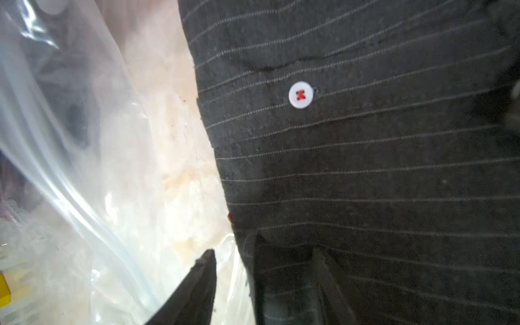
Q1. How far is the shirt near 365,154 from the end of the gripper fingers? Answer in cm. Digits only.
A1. 7.6

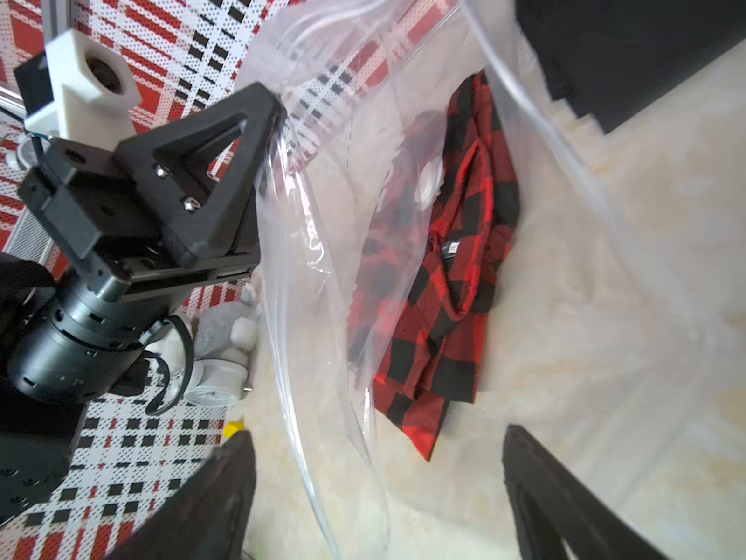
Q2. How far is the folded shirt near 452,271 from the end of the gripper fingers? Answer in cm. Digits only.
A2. 21.8

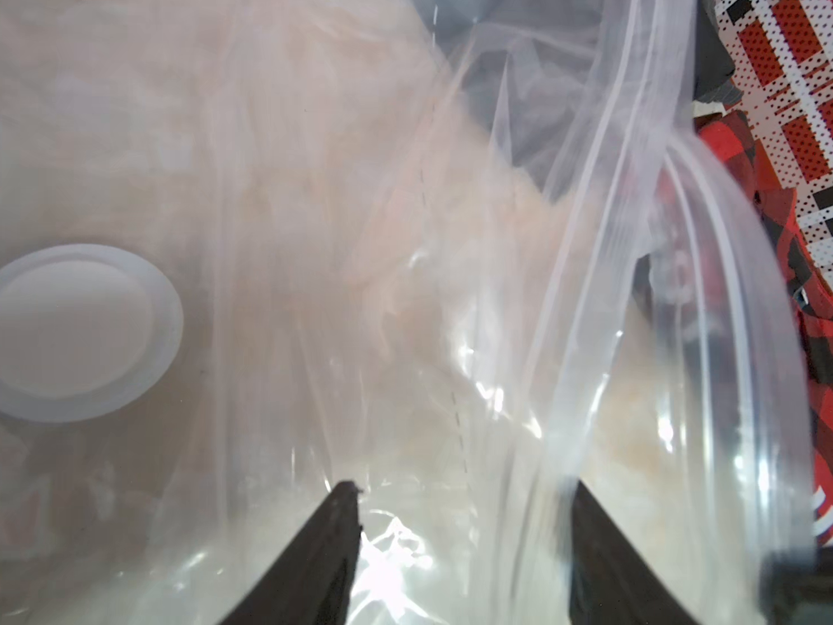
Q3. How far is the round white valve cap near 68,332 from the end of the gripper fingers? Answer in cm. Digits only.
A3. 14.3

